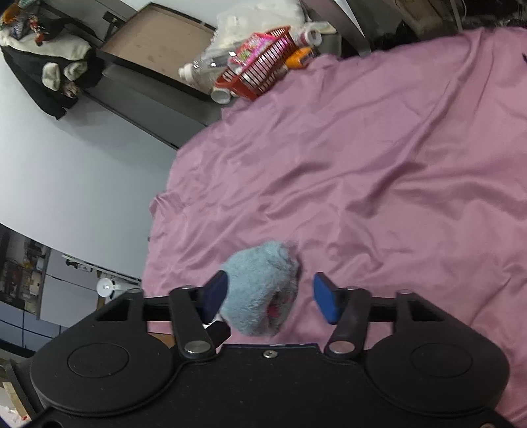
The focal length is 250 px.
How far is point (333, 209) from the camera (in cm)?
25.0
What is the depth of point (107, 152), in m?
1.20
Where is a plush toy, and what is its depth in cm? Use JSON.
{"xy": [260, 286], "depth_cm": 22.1}
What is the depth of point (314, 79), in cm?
35.0
